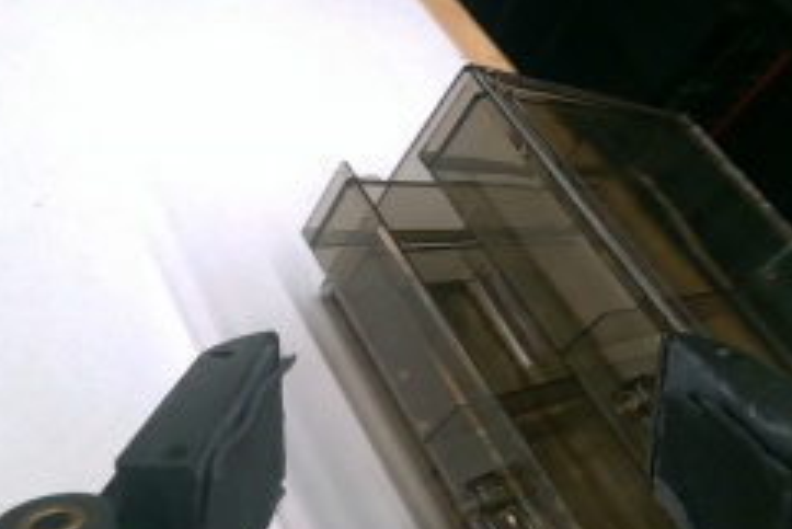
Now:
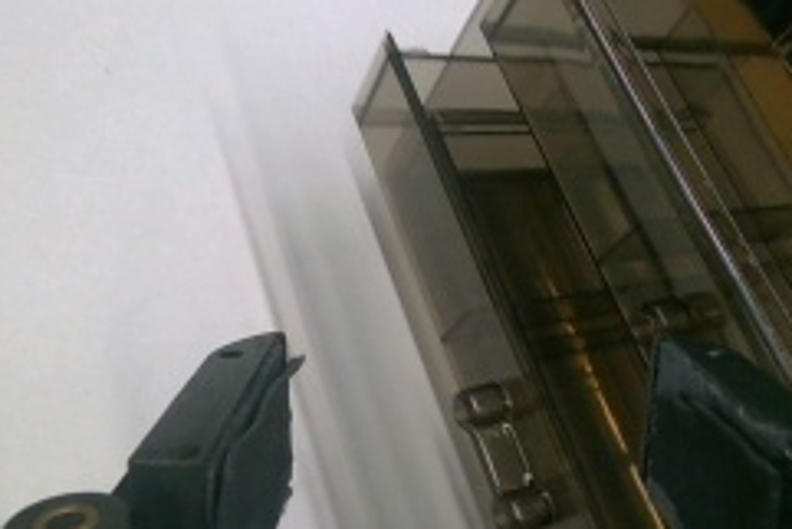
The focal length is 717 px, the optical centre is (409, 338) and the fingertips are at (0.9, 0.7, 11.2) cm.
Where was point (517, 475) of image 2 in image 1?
out of view
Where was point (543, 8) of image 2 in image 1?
[474, 140]
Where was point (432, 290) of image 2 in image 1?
[405, 395]
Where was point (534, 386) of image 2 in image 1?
[536, 463]
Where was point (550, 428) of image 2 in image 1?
[557, 499]
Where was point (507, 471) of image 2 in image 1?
out of view
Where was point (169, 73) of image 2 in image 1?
[100, 208]
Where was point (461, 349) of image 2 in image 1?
[453, 445]
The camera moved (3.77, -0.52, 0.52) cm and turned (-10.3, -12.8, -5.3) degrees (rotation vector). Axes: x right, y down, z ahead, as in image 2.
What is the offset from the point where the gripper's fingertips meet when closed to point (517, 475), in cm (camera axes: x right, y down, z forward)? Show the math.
Match in image 1: out of view, so can't triangulate
Estimated depth ≈ 16.3 cm
Right of the camera = (x − centre x) × depth ÷ focal length = (517 − 409) × 16.3 ÷ 717 = 2.5 cm
Down from the camera = (y − centre y) × depth ÷ focal length = (475 − 338) × 16.3 ÷ 717 = 3.1 cm
Offset = (right, down, depth) − fingertips = (2.5, 3.1, 16.3) − (0.9, 0.7, 11.2) = (1.6, 2.4, 5.1) cm
If I closed now, would that point be between the fingertips? no
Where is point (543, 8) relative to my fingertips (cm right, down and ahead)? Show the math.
Match in image 1: (474, 140)
Lens distortion: small
Without the rotation = (474, 140) rotated by (10.3, 12.8, 5.3) degrees = (680, -7)
Shift in x = 680 − 543 = 137 px
Pixels from centre = 680 − 409 = 271 px
Depth = (focal length × move right − pixels from centre × move ahead) ÷ shift = (717 × 3.77 − 271 × 0.52) ÷ 137 = (2703.09 − 140.92) ÷ 137 = 2562.17 ÷ 137 = 18.7 cm
Right of the camera = (x − centre x) × depth ÷ focal length = (543 − 409) × 18.7 ÷ 717 = 3.5 cm
Down from the camera = (y − centre y) × depth ÷ focal length = (8 − 338) × 18.7 ÷ 717 = -8.6 cm
Offset = (right, down, depth) − fingertips = (3.5, -8.6, 18.7) − (0.9, 0.7, 11.2) = (2.6, -9.3, 7.5) cm
If I closed now, would that point be between the fingertips? no
